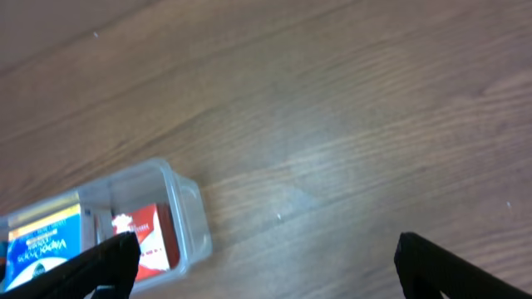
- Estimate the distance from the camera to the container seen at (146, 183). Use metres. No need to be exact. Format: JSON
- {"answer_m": 0.36}
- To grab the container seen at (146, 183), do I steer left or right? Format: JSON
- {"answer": "left"}
